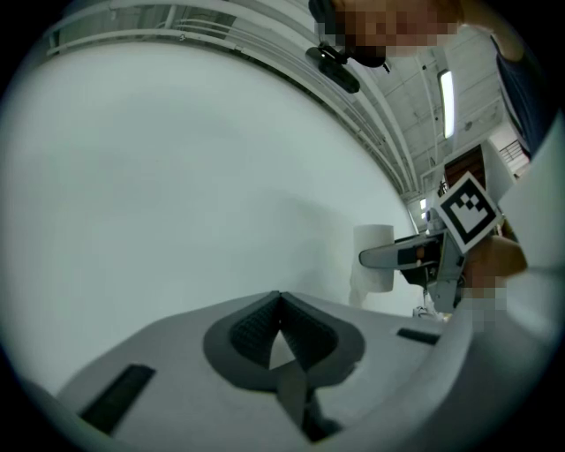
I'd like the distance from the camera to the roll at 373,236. 17.1 cm
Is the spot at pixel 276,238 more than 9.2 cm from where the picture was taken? yes
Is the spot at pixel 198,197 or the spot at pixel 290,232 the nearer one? the spot at pixel 198,197
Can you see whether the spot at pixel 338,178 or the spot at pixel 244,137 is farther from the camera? the spot at pixel 338,178
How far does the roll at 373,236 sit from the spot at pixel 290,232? 12.8 cm
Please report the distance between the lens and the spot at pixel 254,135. 24.9 cm
